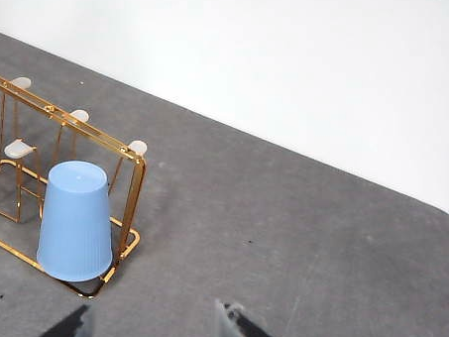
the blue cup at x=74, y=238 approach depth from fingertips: 0.296m
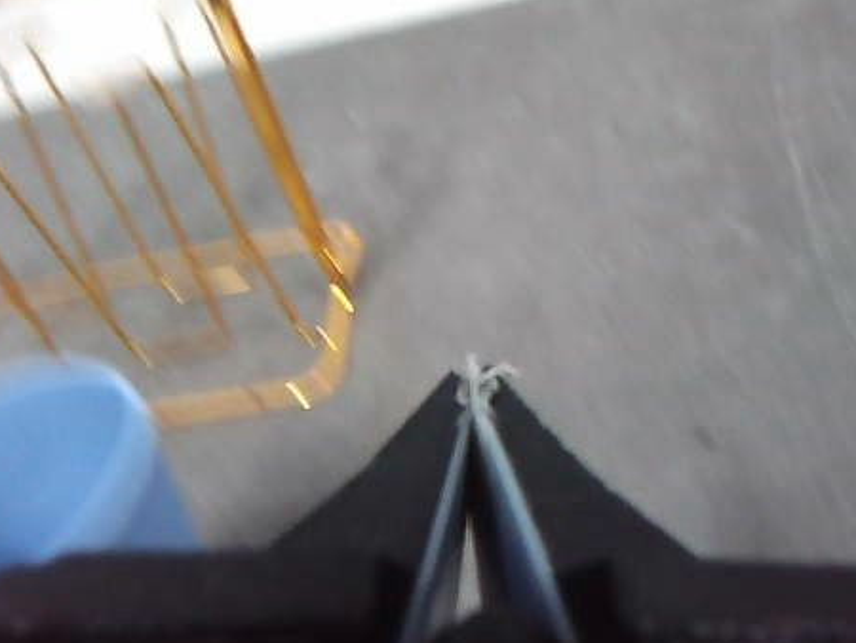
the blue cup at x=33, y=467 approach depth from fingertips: 0.079m
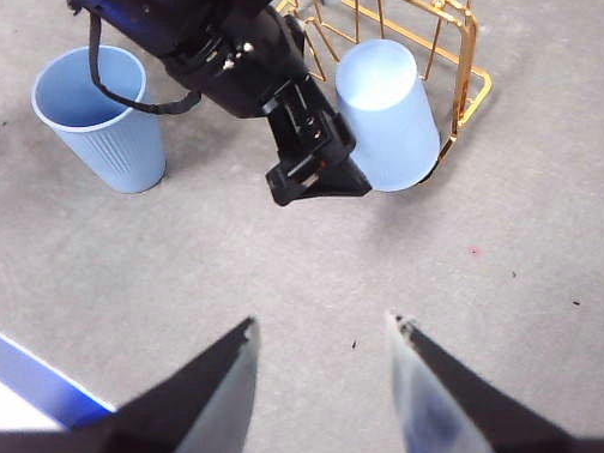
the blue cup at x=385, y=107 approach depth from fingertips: 0.203m
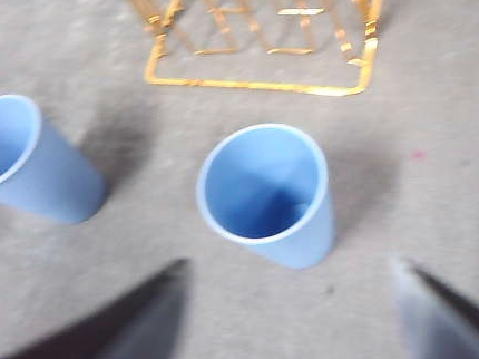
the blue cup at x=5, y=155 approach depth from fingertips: 0.291m
